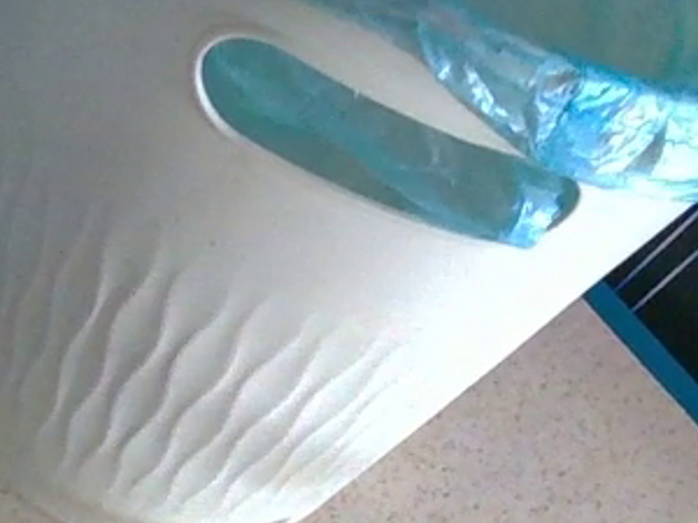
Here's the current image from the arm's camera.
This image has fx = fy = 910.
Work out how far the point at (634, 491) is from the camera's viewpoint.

Depth: 52.3 cm.

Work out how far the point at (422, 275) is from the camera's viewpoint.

Depth: 22.5 cm.

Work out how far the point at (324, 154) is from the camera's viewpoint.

Depth: 19.5 cm.

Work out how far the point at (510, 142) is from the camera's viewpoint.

Depth: 17.6 cm.

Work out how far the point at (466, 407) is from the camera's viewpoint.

Depth: 50.8 cm.

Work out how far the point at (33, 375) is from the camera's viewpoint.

Depth: 31.3 cm.

